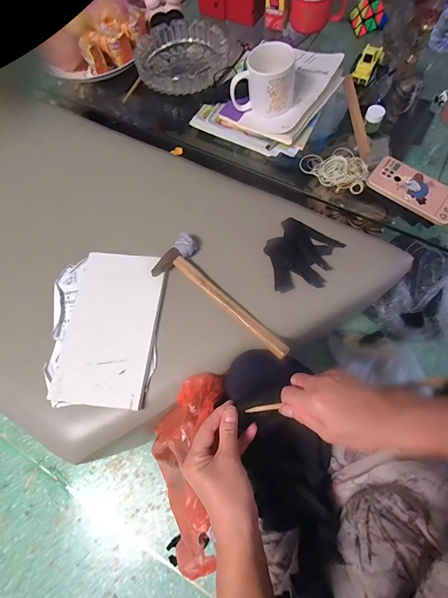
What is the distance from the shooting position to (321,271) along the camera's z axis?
581 mm

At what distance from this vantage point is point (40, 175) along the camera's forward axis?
2.798ft

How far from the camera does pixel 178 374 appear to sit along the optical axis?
53.9 centimetres

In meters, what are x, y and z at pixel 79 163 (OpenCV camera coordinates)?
(-0.414, -0.387, 0.883)

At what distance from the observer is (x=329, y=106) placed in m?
1.037

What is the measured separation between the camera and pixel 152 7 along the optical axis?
0.725 meters

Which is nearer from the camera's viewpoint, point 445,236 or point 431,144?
point 445,236

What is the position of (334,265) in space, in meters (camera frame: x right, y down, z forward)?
(0.210, -0.064, 0.588)

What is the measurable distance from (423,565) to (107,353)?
0.495 m

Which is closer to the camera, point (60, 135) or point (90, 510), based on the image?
point (90, 510)

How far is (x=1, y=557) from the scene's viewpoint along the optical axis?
0.729 meters

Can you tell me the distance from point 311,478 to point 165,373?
10.89 inches

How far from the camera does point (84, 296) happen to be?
596 millimetres

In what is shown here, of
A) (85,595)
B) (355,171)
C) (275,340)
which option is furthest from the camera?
(85,595)

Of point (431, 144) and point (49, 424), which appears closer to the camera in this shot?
point (49, 424)

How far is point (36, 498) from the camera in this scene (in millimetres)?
775

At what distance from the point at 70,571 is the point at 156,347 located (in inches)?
24.21

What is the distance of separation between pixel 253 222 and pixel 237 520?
19.32 inches

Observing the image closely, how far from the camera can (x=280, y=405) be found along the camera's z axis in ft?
1.168

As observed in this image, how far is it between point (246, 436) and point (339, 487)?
172mm

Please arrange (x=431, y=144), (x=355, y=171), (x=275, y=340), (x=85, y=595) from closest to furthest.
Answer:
(x=275, y=340) → (x=355, y=171) → (x=85, y=595) → (x=431, y=144)

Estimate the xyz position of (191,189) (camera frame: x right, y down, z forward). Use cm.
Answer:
(-7.1, -23.7, 66.5)

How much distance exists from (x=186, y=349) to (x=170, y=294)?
0.106 m
